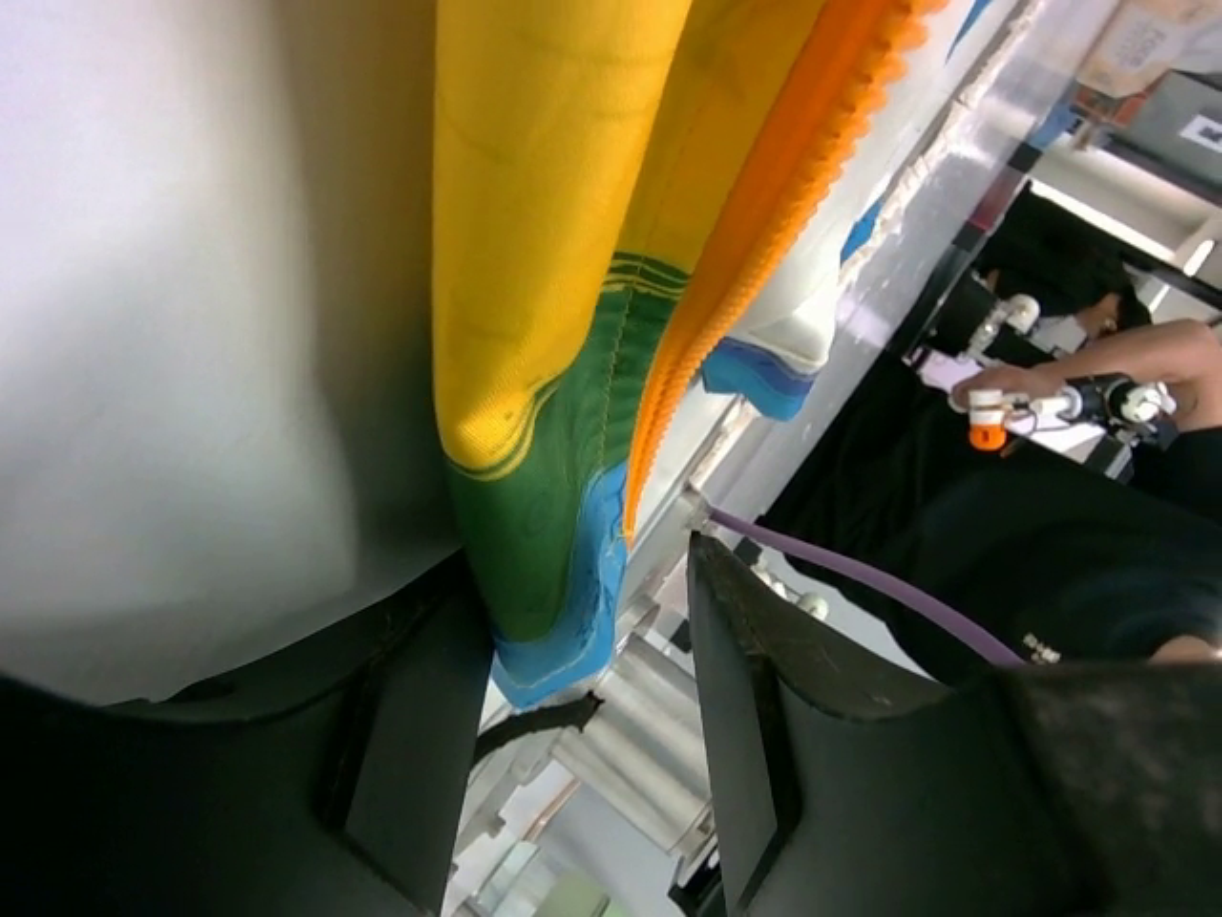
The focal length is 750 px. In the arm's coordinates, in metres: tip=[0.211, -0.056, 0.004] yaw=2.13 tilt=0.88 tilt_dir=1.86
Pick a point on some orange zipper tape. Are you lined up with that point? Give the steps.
Orange zipper tape: pixel (743, 251)
Going straight down, the gripper lands at: (522, 502)
Gap right in the picture ≈ 0.026 m
Gap up in the picture ≈ 0.068 m
Picture right, in the arm's axes = (cos(yaw), sin(yaw)) = (cos(2.13), sin(2.13)) = (-0.531, 0.848)
Picture up, in the arm's axes = (-sin(yaw), cos(yaw)) = (-0.848, -0.531)
Move = gap right × picture right + gap up × picture up = 0.026 × (-0.531, 0.848) + 0.068 × (-0.848, -0.531) = (-0.071, -0.014) m
New position = tip + move = (0.211, -0.056) + (-0.071, -0.014) = (0.140, -0.070) m
Length of the move = √((-0.071)² + (-0.014)²) = 0.072 m
Lined up (within 0.02 m)? 0.072 ≥ 0.02, so no
